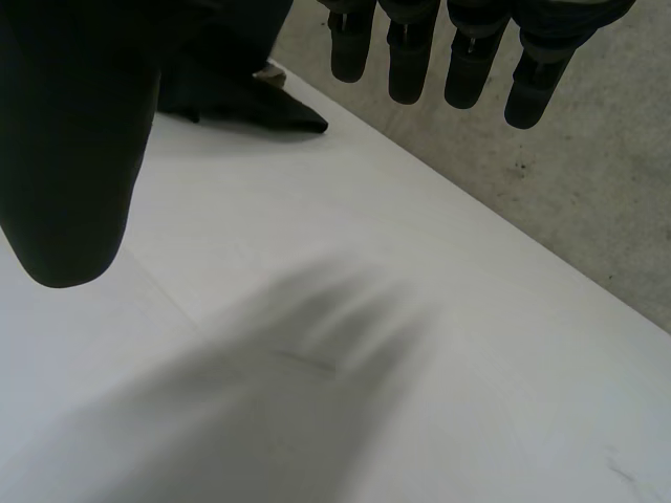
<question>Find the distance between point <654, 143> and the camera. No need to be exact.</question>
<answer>21 in</answer>
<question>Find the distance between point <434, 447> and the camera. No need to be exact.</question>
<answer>8 in</answer>
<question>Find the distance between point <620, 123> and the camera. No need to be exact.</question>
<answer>21 in</answer>
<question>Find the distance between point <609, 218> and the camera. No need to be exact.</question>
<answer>22 in</answer>
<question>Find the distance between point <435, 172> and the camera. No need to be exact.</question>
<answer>25 in</answer>
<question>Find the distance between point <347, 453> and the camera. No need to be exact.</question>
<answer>8 in</answer>
